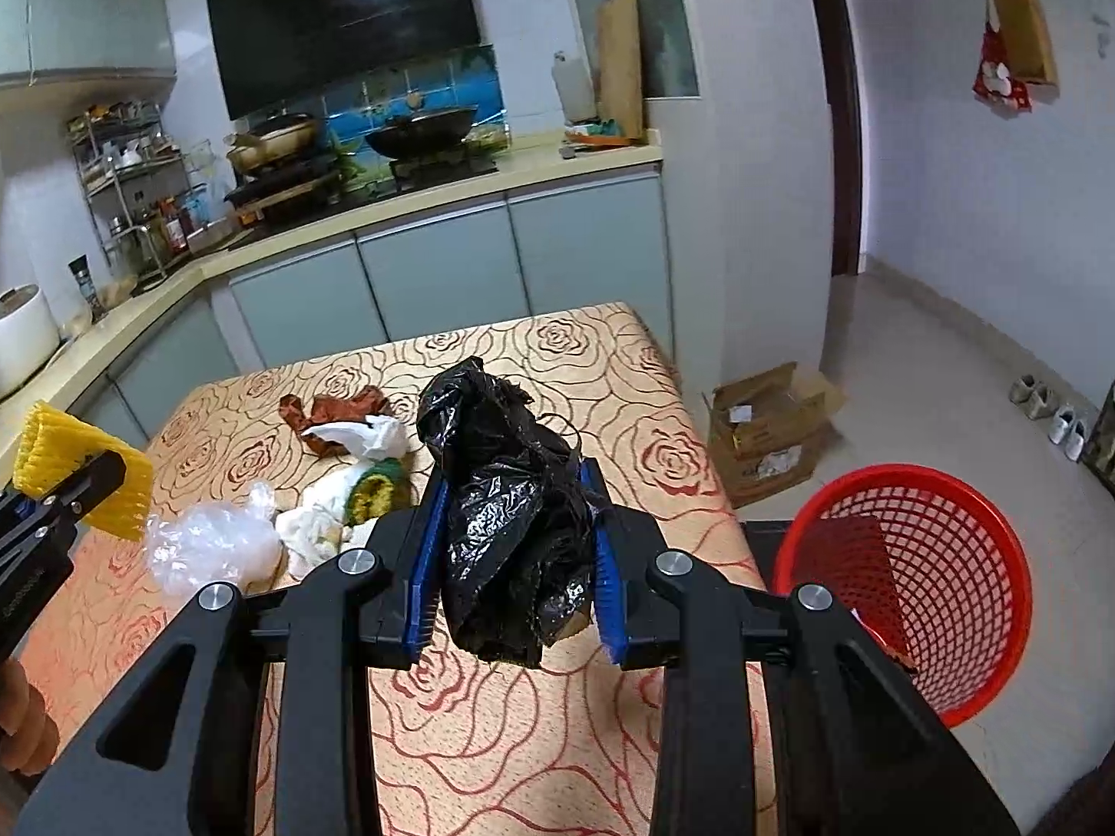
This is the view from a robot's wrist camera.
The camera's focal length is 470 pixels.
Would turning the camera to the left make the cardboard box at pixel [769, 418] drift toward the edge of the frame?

yes

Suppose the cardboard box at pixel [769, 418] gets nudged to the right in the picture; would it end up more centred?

no

